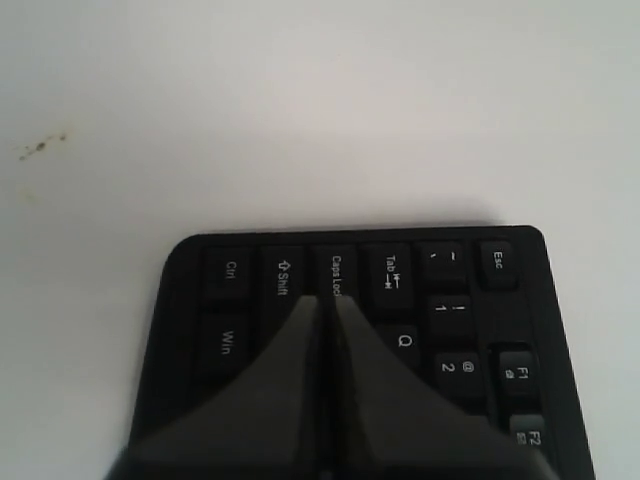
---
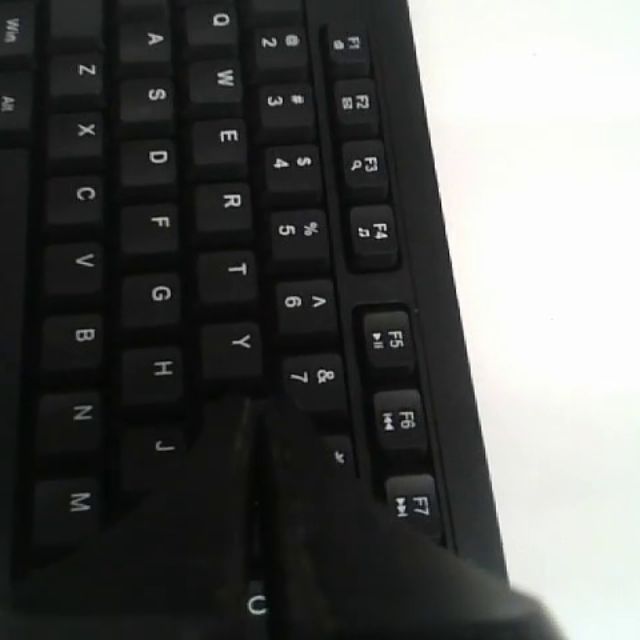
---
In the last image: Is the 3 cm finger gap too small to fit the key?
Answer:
no
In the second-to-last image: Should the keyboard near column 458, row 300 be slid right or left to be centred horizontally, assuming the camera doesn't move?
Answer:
left
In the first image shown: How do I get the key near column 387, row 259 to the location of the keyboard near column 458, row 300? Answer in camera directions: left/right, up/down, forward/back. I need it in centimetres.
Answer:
right by 2.3 cm; down by 1.3 cm; back by 0.7 cm
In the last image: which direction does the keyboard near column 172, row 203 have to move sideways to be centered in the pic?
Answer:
right
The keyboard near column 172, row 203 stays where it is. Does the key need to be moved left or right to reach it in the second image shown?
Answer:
left
